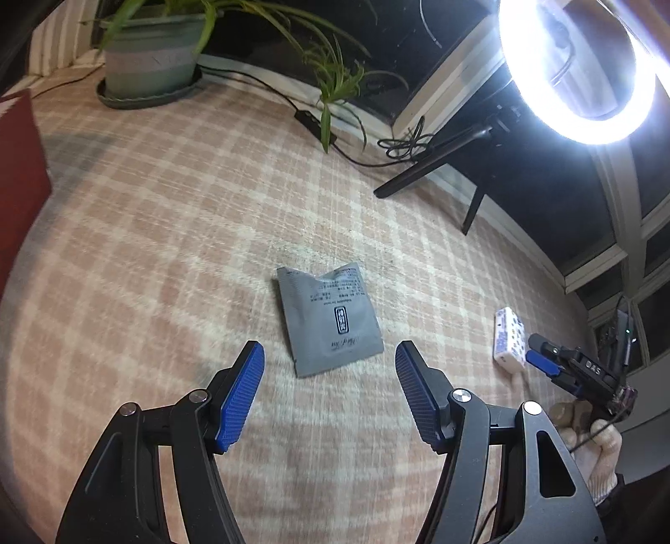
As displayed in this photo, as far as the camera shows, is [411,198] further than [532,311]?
No

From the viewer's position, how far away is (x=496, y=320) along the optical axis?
288mm

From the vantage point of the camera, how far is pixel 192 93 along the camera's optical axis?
231 mm

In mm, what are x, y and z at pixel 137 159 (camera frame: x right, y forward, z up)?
(-171, 161, 105)

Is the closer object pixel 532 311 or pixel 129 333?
pixel 129 333

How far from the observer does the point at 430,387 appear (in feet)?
0.256

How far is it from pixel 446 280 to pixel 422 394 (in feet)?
0.736

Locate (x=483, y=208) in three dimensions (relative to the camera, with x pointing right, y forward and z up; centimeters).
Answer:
(32.0, 45.9, 14.7)

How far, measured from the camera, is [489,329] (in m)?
0.279

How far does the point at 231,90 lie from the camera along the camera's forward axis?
268 mm

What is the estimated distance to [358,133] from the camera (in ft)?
1.133

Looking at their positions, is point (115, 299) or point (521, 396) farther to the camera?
point (521, 396)

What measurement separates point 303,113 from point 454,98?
219 mm

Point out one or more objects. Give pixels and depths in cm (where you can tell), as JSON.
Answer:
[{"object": "bench", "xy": [167, 234], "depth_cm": 15.2}, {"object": "grey sachet", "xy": [330, 320], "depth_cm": 17.5}, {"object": "ring light", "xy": [582, 70]}]

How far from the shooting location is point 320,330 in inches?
6.69

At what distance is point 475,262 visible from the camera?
334mm

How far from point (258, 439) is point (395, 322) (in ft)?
0.464

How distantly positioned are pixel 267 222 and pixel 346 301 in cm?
8.7
